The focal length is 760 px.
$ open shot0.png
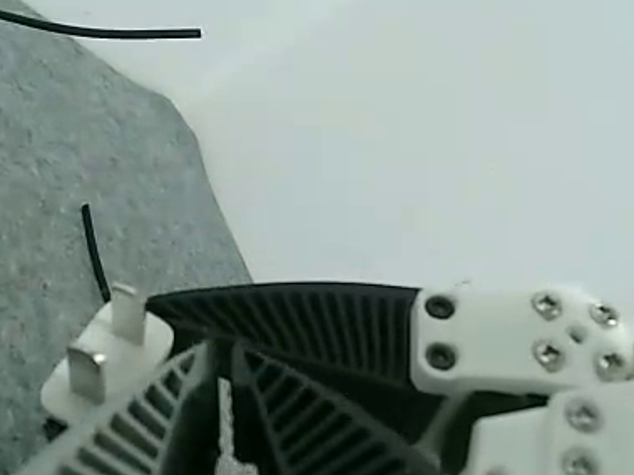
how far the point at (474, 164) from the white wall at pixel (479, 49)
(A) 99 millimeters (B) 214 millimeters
A
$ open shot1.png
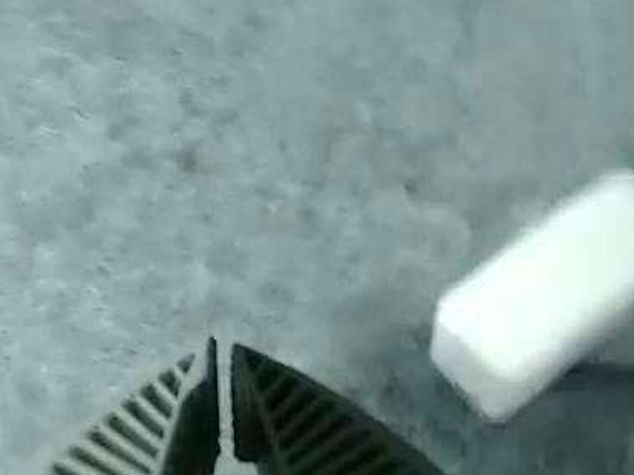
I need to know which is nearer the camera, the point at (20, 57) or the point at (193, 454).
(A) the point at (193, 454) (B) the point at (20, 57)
A
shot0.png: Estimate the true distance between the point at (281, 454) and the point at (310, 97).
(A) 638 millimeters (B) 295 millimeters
A
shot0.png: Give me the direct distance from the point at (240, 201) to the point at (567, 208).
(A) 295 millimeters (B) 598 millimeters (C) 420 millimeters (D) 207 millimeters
A
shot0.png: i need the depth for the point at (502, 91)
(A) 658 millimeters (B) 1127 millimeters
A
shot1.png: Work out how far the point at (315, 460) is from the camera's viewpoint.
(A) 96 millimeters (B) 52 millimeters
A
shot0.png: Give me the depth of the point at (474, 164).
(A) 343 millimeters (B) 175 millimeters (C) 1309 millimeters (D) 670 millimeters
D
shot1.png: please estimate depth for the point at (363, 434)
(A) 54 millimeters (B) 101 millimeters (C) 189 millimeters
B
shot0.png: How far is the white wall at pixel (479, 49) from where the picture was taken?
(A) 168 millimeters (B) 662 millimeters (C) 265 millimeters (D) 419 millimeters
B
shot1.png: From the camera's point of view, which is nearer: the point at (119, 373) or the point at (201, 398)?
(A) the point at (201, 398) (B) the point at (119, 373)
A
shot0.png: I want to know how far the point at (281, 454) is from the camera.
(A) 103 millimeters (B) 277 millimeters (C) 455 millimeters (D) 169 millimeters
A
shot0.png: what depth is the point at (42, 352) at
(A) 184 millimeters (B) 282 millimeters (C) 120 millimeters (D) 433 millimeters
B
